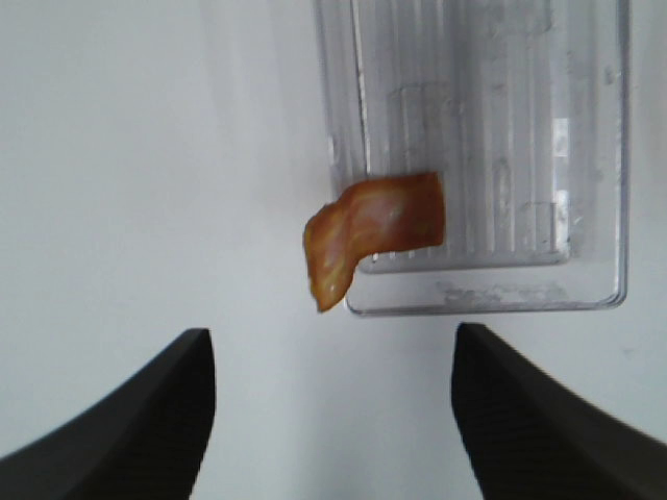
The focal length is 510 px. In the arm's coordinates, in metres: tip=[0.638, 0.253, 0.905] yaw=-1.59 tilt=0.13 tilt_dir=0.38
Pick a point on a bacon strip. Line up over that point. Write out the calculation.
Bacon strip: at (394, 214)
Spot straight below the gripper: (339, 239)
Error right in the picture: about 0.029 m
Error up in the picture: about -0.001 m
Picture right, in the arm's axes = (cos(yaw), sin(yaw)) = (cos(-1.59), sin(-1.59)) = (-0.019, -1.000)
Picture up, in the arm's axes = (-sin(yaw), cos(yaw)) = (1.000, -0.019)
Move = error right * picture right + error up * picture up = 0.029 * (-0.019, -1.000) + (-0.001) * (1.000, -0.019) = (-0.002, -0.029) m
Goal = tip + move = (0.638, 0.253) + (-0.002, -0.029) = (0.636, 0.224) m
Distance to move = sqrt((-0.002)^2 + (-0.029)^2) = 0.029 m
Already lined up (within 0.02 m)? 0.029 >= 0.02, so no
